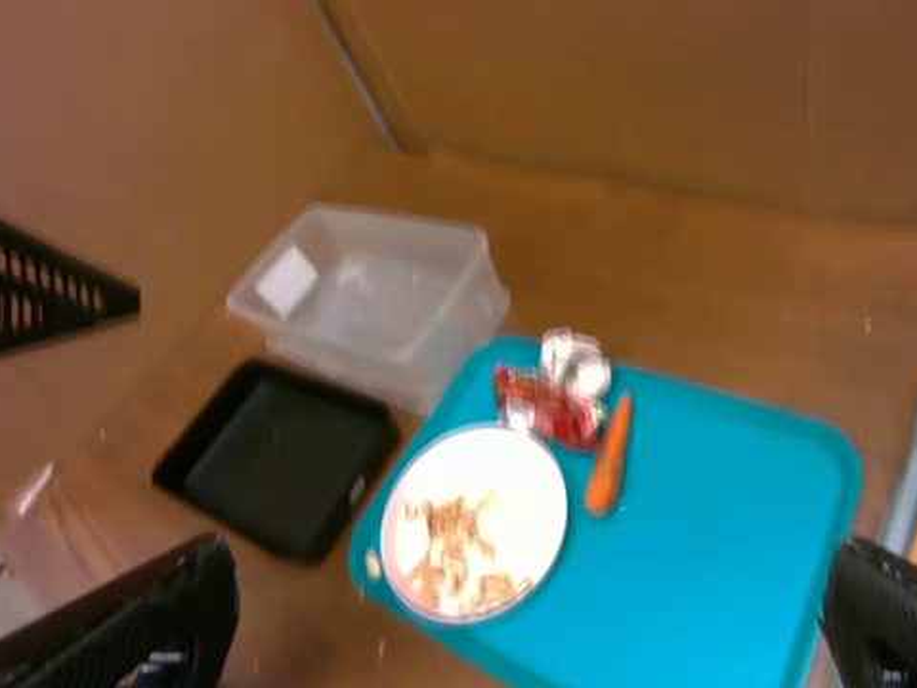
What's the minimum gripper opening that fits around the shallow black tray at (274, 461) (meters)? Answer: 0.188 m
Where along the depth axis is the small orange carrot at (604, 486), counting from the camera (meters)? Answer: 0.552 m
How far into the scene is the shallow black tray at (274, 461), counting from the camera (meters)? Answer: 0.727 m
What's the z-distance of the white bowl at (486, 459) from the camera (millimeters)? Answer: 626 mm
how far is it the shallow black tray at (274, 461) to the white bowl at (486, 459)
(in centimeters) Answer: 27.7 cm
